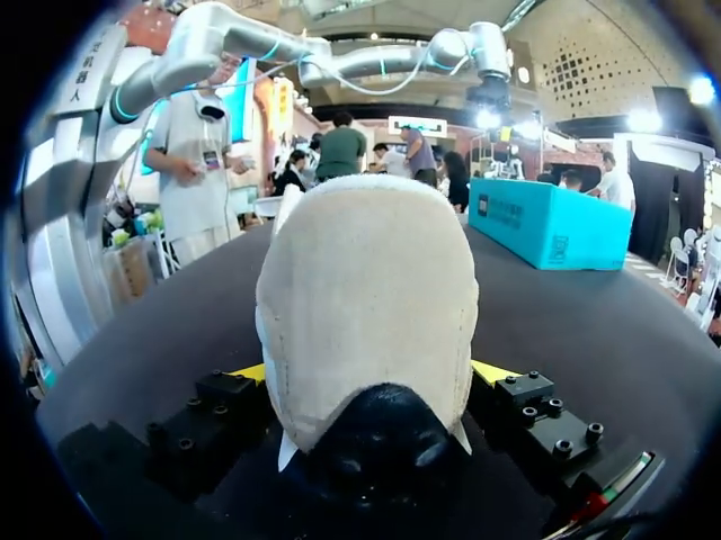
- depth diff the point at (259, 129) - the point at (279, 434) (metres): 3.2
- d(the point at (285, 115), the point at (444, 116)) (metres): 3.8
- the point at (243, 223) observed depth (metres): 2.5
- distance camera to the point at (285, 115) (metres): 3.8
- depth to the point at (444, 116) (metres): 4.9
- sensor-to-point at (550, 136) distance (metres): 3.4
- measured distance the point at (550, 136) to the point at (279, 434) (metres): 5.9
